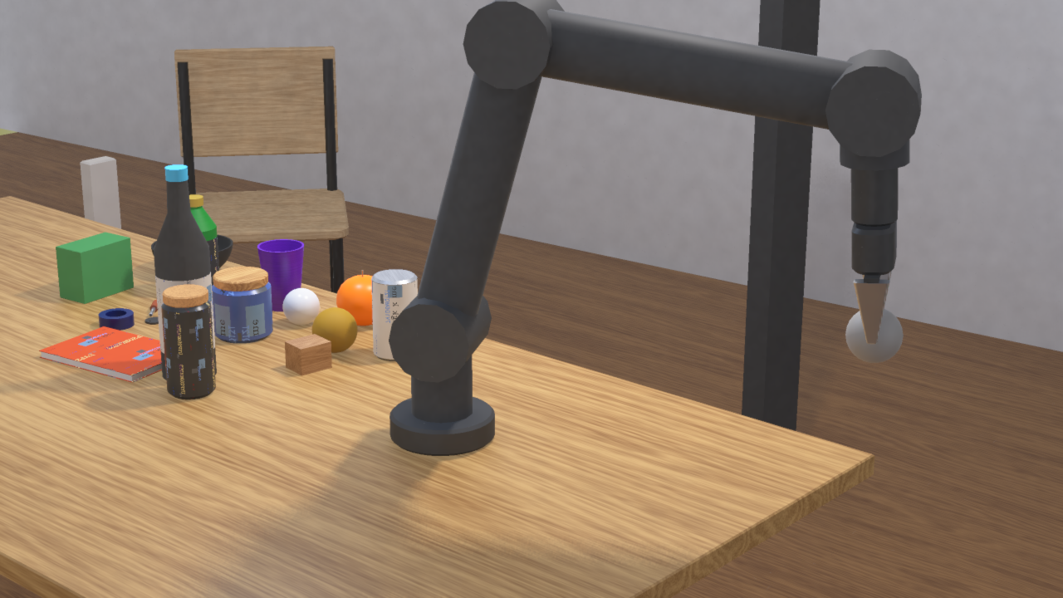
1. What gripper opening do I need for the box at (95, 267)? Round it.
0.1 metres.
2. Ranking the jar at (188, 341) and the cup by distance from the camera, which comes out farther?
The cup.
3. How far is the box at (95, 267) from where the picture was taken? Round it.
2.7 metres.
